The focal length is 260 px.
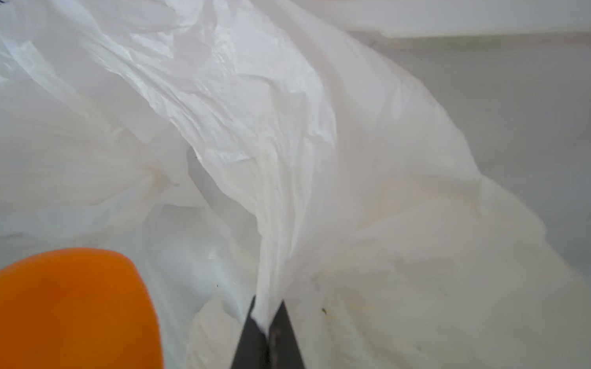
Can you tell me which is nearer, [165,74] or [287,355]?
[287,355]

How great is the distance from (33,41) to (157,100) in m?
0.053

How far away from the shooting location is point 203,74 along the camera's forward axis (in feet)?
0.336

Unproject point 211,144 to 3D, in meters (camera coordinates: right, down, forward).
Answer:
(-0.036, -0.016, 0.107)

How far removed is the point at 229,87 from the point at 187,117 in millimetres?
22

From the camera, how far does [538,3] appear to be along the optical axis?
0.093m

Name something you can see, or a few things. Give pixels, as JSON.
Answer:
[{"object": "bag", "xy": [265, 140]}]

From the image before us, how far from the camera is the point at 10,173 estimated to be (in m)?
0.111

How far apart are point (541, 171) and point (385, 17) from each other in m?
0.136

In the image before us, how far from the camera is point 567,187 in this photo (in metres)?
0.168

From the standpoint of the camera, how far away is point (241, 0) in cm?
9.2

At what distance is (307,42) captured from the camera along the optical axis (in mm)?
95

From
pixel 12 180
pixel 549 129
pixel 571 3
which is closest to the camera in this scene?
pixel 571 3

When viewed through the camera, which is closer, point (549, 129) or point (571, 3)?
point (571, 3)

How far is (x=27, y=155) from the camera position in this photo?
0.113 m

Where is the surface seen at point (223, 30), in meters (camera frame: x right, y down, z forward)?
(-0.029, -0.057, 0.097)

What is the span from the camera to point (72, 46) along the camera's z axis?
9.8 cm

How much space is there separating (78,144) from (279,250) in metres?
0.124
